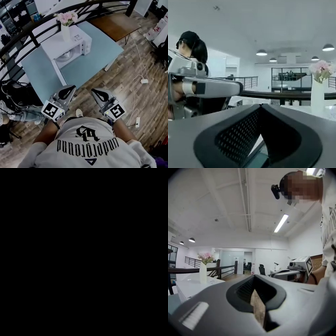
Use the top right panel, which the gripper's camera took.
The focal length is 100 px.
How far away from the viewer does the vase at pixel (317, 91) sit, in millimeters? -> 516
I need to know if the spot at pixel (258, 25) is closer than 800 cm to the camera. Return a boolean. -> True
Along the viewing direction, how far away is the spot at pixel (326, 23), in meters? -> 3.388
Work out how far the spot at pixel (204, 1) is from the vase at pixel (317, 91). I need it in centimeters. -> 382.1
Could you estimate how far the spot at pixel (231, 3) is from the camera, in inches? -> 109.7
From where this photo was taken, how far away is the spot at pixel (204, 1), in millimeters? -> 2558
